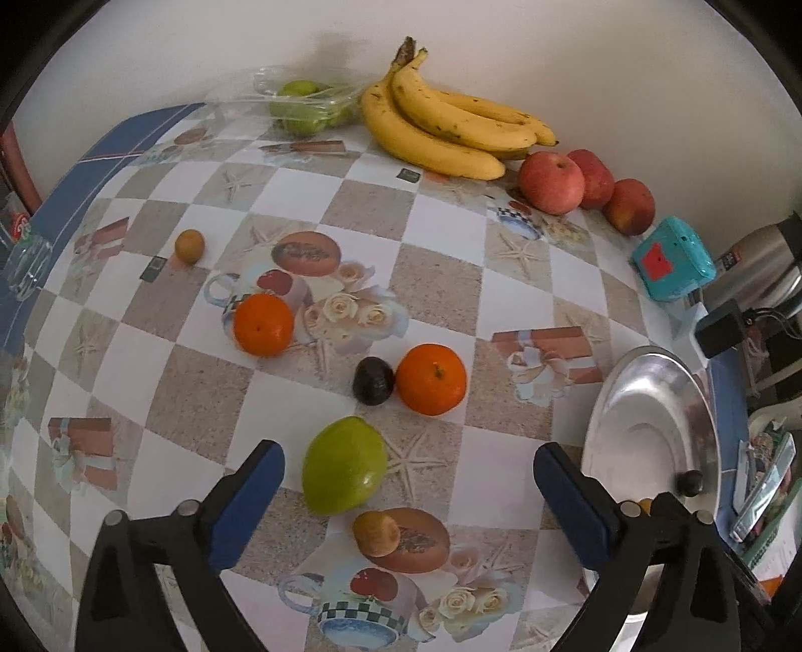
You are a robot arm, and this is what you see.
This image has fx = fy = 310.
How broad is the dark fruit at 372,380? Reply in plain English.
The width of the dark fruit at 372,380 is 23 mm.
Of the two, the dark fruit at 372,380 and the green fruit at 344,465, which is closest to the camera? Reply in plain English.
Of the dark fruit at 372,380 and the green fruit at 344,465, the shallower in depth is the green fruit.
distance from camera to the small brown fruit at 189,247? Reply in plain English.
The image puts the small brown fruit at 189,247 at a depth of 174 mm.
